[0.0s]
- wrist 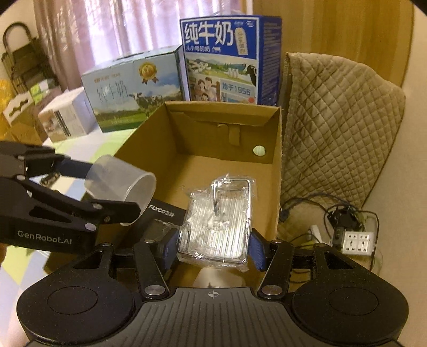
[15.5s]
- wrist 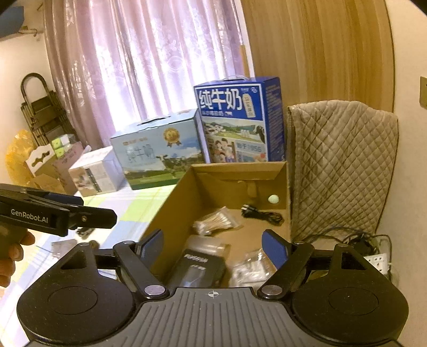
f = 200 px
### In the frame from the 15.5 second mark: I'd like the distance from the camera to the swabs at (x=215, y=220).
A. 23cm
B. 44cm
B.

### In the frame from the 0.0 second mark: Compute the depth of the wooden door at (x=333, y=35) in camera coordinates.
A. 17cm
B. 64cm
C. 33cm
C.

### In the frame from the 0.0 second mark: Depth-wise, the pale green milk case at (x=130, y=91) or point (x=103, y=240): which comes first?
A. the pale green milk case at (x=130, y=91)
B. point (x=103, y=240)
B.

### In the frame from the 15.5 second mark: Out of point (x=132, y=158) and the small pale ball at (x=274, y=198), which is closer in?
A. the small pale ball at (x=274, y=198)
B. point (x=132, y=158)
A.

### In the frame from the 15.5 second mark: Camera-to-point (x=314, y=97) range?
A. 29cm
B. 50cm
B.

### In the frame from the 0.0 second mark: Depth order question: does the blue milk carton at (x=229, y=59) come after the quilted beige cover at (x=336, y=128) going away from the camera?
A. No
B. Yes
A.

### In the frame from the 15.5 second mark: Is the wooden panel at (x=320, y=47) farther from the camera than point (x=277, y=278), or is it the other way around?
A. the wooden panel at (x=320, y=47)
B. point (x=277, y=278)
A.

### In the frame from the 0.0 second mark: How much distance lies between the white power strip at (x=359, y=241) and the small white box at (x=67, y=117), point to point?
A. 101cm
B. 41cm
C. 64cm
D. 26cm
A.

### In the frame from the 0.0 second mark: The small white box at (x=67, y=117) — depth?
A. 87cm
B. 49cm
B.

